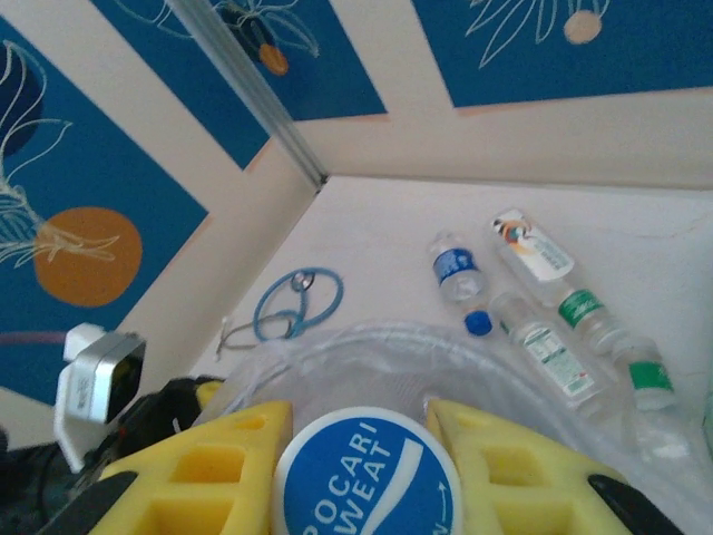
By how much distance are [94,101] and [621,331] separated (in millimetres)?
770

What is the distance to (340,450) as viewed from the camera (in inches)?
2.76

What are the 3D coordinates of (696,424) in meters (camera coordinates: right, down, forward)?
(0.306, 0.140, 0.387)

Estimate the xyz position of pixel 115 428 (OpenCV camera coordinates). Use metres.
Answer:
(-0.160, 0.108, 0.291)

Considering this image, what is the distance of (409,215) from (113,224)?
491mm

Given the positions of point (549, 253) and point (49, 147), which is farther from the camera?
point (49, 147)

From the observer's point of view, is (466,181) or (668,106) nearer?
(668,106)

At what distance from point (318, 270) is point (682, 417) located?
1.766ft

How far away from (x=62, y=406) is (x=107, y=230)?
21.09 inches

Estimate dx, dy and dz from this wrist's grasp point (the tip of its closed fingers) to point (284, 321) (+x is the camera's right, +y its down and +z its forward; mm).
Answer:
(-118, 57, 638)

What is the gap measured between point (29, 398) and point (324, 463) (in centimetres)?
79.2

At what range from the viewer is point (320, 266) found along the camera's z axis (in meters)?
0.782

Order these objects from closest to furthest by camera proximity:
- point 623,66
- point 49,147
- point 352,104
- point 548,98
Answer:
point 623,66 < point 548,98 < point 49,147 < point 352,104

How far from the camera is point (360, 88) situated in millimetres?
713

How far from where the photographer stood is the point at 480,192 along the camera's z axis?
700 mm

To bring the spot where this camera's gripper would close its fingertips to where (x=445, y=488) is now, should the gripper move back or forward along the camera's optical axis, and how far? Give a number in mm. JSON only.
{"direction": "back", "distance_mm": 27}

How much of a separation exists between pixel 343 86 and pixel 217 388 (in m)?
0.569

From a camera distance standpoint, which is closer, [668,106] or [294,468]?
[294,468]

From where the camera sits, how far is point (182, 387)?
0.330 m

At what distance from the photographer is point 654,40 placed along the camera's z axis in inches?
17.12

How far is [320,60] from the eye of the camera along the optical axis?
0.708 metres

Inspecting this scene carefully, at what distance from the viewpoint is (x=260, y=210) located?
3.000 feet

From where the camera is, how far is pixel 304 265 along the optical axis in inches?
31.72

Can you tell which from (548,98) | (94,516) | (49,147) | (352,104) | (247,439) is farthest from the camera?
(352,104)

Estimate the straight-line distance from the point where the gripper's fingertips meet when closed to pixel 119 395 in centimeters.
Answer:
22.2

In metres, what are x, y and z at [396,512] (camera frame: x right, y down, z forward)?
(0.006, 0.036, 0.065)

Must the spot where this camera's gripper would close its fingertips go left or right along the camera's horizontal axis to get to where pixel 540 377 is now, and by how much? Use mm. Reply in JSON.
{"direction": "right", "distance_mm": 197}
